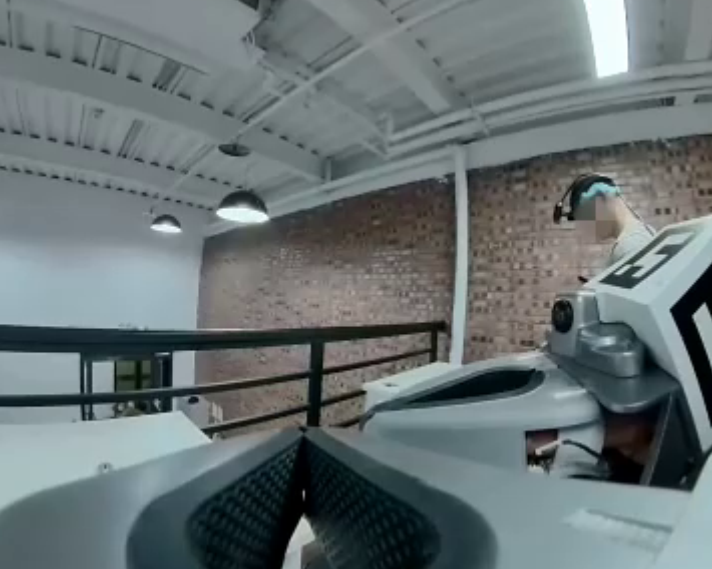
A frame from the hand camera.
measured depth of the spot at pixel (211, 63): 1.76 m
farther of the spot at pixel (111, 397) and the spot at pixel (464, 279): The spot at pixel (464, 279)
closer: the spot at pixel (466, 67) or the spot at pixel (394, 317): The spot at pixel (466, 67)
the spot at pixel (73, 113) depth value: 2.31 m
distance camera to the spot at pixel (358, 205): 3.83 m
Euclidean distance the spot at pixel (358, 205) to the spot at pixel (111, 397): 3.44 m
